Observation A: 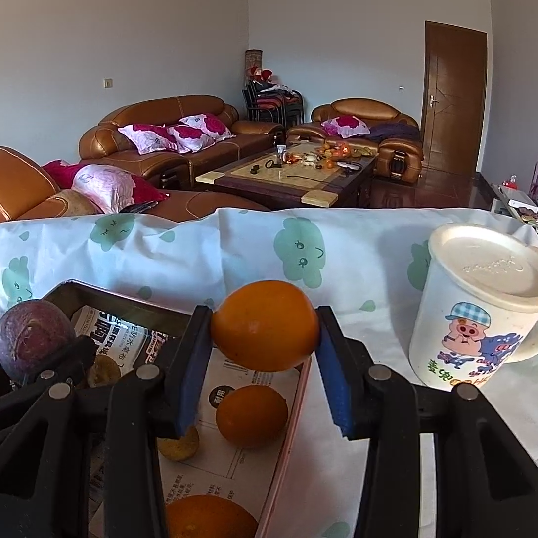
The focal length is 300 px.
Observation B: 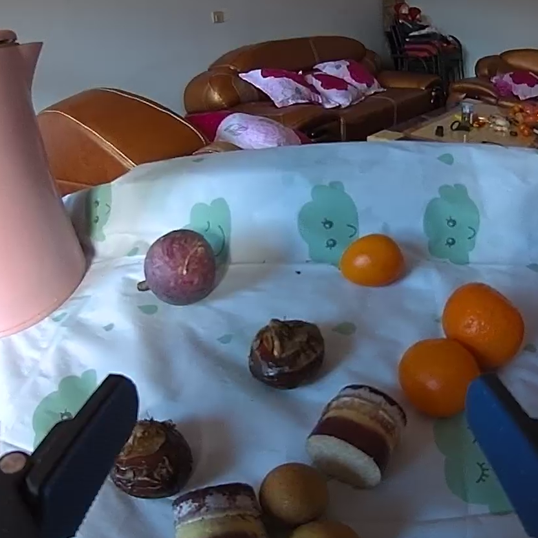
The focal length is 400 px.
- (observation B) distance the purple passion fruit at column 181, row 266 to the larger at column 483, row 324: 173 millimeters.
